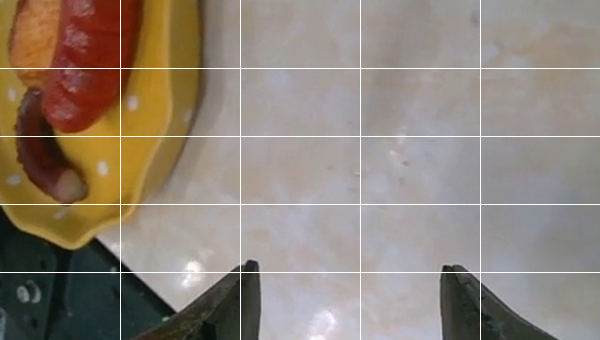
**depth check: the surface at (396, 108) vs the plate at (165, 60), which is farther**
plate at (165, 60)

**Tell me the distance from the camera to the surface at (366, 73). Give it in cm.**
21.2

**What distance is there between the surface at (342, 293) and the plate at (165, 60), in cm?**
11.1

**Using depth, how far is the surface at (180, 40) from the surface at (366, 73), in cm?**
7.9

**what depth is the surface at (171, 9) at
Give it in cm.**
23.9

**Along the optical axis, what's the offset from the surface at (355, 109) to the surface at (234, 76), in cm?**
3.5

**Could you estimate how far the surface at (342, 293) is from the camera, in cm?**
23.2

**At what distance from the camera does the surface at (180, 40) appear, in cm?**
24.7

